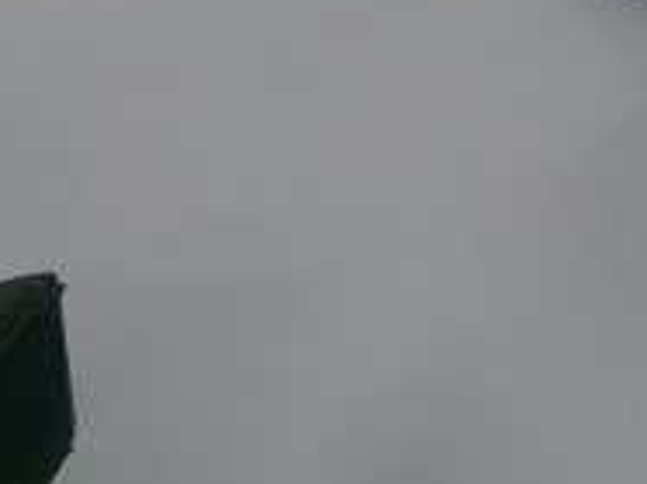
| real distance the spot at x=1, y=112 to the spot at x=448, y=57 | 7.0 in |
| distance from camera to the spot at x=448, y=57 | 12.7 in |
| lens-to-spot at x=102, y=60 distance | 11.3 in |
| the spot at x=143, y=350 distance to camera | 7.2 in |
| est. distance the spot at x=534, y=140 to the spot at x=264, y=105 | 3.9 in |
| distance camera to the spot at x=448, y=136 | 10.7 in |
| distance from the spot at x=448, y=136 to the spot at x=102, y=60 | 5.3 in |
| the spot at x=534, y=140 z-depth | 10.9 in |
